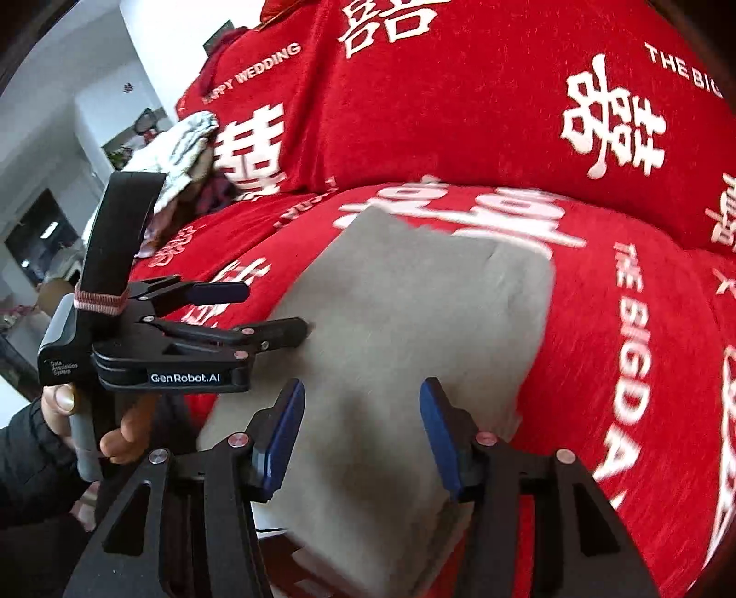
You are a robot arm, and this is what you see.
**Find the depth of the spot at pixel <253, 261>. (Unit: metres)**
Approx. 0.420 metres

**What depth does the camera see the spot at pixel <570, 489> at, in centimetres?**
Approx. 4.8 centimetres

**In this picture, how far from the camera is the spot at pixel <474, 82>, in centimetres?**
Approx. 30.3 centimetres

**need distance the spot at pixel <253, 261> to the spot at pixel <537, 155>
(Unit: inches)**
Approx. 18.8 inches

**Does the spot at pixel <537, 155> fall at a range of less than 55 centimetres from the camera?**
Yep

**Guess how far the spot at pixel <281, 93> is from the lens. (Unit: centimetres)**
Approx. 53.2 centimetres

